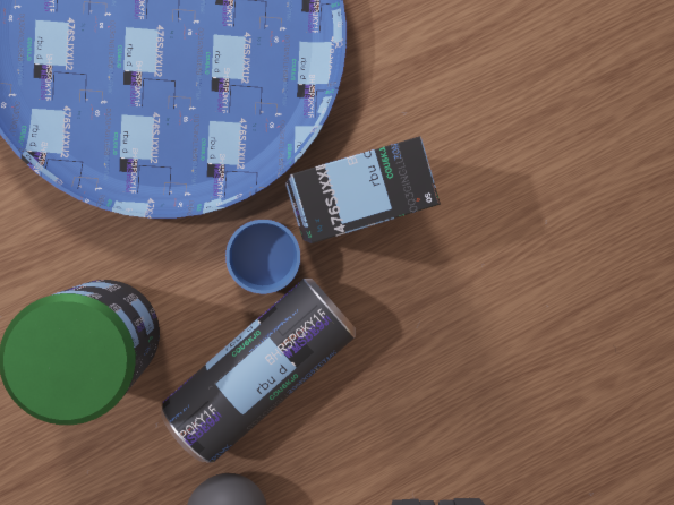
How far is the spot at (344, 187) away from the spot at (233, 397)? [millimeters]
156 mm
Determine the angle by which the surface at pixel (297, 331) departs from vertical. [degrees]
77 degrees
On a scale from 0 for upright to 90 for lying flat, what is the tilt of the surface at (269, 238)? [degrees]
90 degrees
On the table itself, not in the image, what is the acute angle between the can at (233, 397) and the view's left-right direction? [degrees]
41 degrees
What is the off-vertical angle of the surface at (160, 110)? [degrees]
90 degrees
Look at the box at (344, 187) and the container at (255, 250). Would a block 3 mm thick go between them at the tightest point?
yep
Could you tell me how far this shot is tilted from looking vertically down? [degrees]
6 degrees
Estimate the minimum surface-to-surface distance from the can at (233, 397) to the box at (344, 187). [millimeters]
26 mm
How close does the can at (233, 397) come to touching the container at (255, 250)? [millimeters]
5 mm
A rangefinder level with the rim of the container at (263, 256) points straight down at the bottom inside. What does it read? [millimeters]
29 mm
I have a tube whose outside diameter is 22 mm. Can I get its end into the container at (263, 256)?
yep
